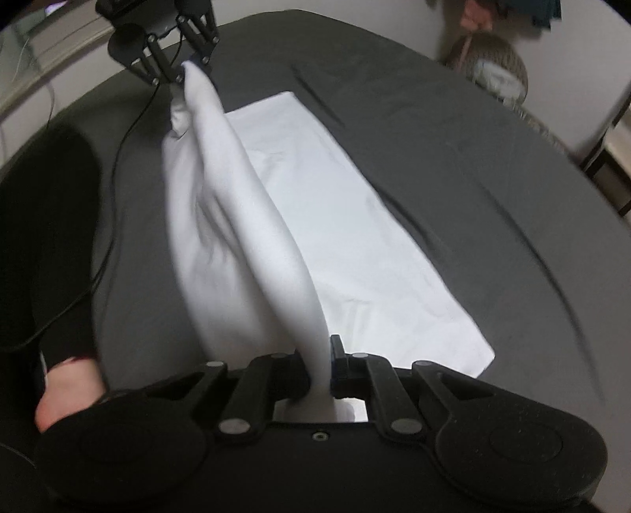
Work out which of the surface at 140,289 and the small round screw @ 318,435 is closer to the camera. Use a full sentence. Measured from the camera, the closer of the surface at 140,289 and the small round screw @ 318,435 is the small round screw @ 318,435.
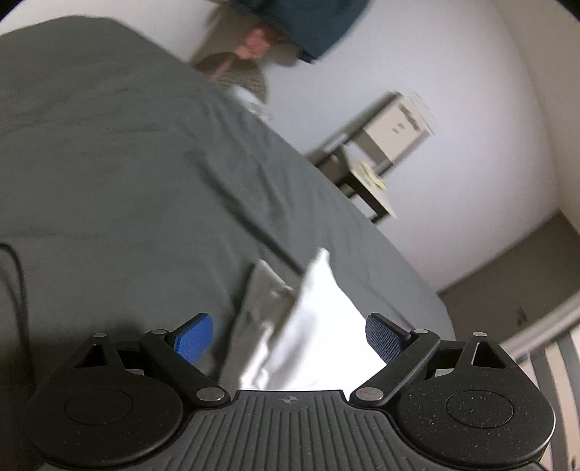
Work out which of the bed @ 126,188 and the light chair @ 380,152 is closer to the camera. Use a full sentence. Measured from the camera, the closer of the bed @ 126,188 and the light chair @ 380,152 is the bed.
